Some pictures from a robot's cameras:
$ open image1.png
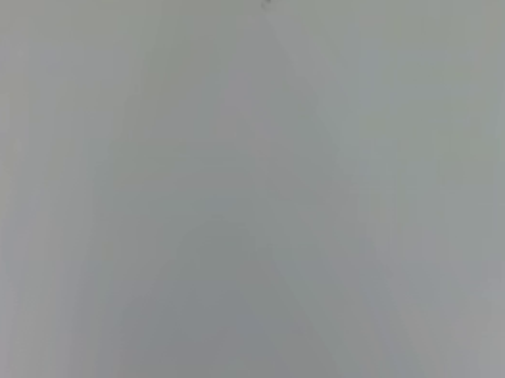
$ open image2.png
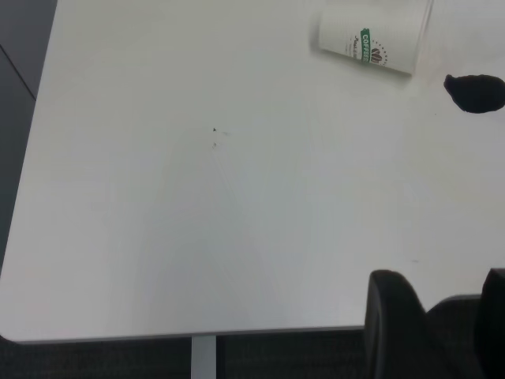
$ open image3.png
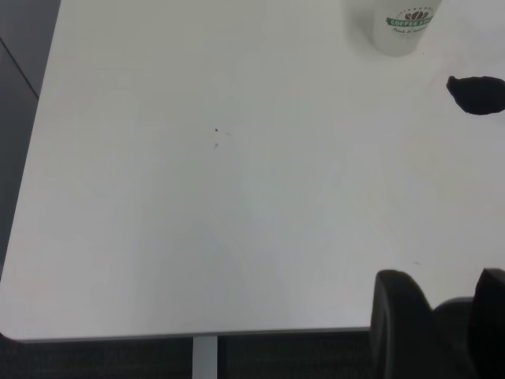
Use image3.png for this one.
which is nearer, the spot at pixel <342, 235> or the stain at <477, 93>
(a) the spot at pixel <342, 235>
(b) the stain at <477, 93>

a

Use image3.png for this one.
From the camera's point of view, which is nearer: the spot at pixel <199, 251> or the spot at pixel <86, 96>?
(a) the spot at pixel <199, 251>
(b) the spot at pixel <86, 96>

a

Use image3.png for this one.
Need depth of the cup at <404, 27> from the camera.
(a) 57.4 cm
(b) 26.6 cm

a

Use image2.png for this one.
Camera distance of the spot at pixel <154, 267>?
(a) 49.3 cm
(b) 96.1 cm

a

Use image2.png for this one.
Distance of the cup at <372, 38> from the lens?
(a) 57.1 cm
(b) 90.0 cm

a

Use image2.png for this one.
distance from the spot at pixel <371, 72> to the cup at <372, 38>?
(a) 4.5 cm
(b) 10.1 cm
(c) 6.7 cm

a

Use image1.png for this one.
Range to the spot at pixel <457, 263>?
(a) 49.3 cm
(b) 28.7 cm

a

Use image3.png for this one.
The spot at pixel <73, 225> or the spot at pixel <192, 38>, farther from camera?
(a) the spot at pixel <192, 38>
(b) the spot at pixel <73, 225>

a

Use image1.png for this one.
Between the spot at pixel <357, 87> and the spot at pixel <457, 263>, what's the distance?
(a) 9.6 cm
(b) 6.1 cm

a

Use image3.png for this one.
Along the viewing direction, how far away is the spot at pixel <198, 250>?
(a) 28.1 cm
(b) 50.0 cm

b

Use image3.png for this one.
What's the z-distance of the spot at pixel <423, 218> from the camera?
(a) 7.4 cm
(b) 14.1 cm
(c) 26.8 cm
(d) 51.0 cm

d

